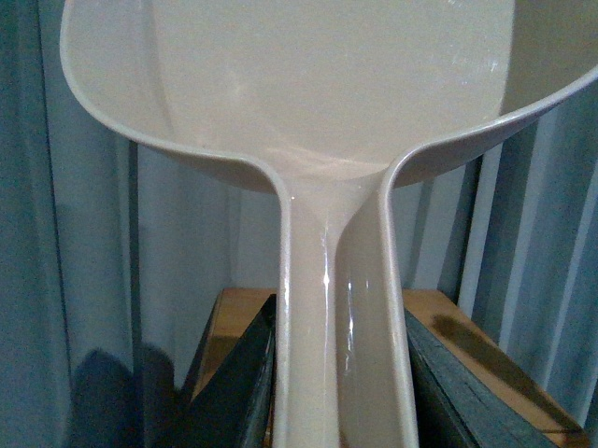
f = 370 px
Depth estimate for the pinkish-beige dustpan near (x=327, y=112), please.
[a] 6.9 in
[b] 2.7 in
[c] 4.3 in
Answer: a
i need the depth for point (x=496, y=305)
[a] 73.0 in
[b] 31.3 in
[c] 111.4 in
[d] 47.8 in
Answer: b
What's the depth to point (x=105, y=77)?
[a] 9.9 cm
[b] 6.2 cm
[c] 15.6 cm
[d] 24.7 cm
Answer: c
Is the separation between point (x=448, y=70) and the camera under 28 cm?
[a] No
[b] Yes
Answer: b
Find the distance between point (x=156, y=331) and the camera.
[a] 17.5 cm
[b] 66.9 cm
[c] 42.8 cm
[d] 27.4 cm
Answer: b
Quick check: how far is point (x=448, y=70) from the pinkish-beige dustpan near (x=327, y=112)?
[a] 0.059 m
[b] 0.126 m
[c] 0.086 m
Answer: a
